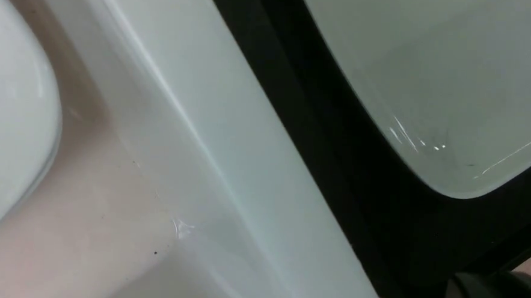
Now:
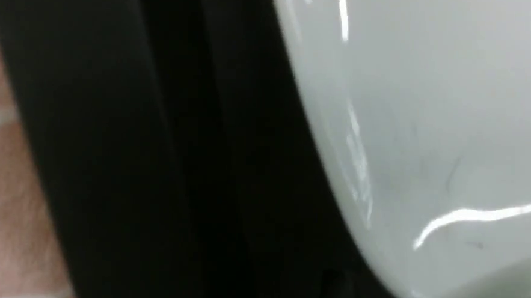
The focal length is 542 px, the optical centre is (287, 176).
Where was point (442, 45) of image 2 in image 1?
[445, 68]
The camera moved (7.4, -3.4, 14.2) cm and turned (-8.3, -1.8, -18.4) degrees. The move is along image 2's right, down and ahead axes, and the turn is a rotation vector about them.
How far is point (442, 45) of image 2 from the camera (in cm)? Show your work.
Same point in image 1: (445, 68)
Lens distortion: small
Corrected for the turn = (445, 68) rotated by (8.3, 1.8, 18.4) degrees = (509, 45)
Disparity in x = 509 - 442 = 67 px
Pixels from centre = 509 - 287 = 222 px
Depth = (focal length * move right - pixels from centre * move ahead) / disparity = (542 * 7.4 - 222 * 14.2) / 67 = (4010.8 - 3152.4) / 67 = 858.4 / 67 = 12.8 cm
